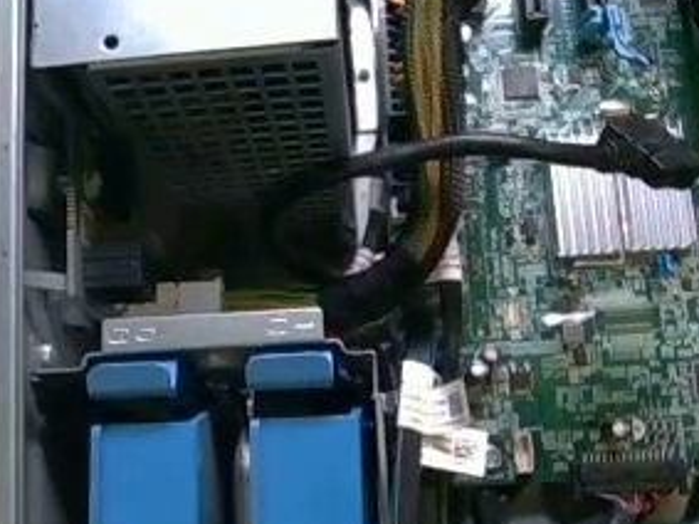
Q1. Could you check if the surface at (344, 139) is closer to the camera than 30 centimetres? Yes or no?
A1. Yes

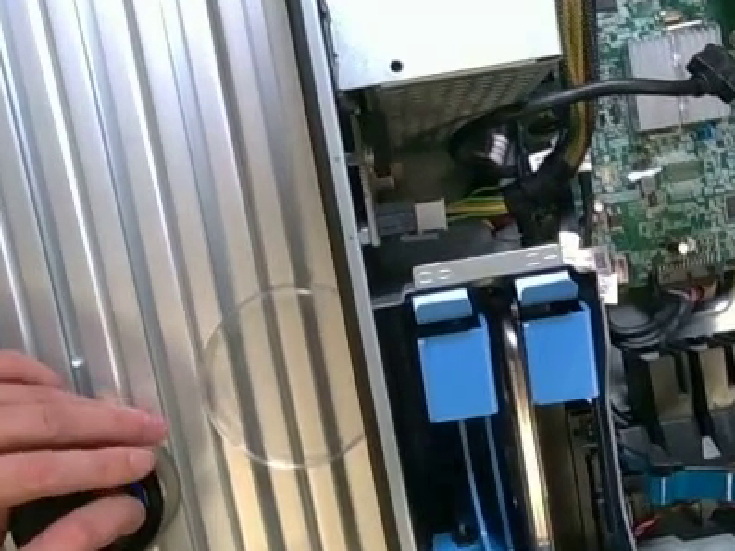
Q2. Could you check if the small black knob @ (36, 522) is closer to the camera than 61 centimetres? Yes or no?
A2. Yes

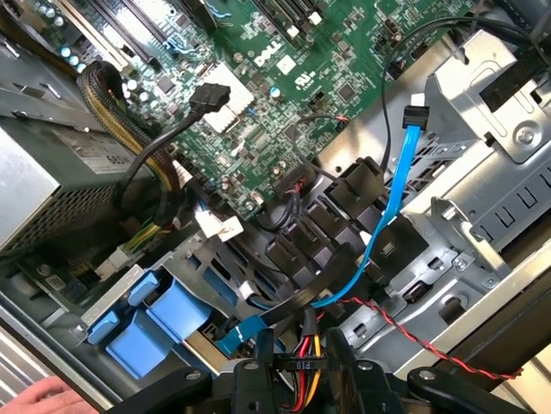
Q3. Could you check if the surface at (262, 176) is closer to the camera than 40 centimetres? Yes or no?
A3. Yes

